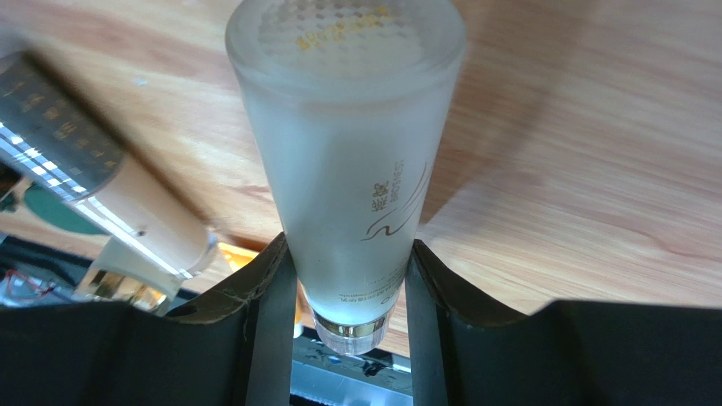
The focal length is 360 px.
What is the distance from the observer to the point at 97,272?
0.226m

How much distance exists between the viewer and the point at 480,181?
121 millimetres

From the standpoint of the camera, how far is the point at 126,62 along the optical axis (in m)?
0.118

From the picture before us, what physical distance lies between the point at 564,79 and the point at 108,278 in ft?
0.848

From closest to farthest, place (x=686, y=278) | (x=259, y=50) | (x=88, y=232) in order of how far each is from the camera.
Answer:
(x=259, y=50)
(x=686, y=278)
(x=88, y=232)

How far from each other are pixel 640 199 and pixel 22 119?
0.201 meters

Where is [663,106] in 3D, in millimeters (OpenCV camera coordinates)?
(72, -22, 85)

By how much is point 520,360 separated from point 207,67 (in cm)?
11.1

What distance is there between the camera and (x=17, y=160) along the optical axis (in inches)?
5.17

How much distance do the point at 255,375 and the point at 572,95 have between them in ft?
0.325

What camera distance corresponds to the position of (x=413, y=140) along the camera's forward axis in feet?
0.240

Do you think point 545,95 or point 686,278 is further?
point 686,278

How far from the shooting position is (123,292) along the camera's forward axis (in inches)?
8.81

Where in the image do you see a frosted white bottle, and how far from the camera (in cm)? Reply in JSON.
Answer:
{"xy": [347, 161], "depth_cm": 7.1}

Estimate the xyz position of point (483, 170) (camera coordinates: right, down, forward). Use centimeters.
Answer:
(4.1, -1.0, 11.6)

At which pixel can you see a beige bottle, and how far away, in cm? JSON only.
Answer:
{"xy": [127, 212], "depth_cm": 15.6}

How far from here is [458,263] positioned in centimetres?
16.8

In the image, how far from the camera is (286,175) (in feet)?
0.261

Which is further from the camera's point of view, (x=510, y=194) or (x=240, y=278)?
(x=510, y=194)
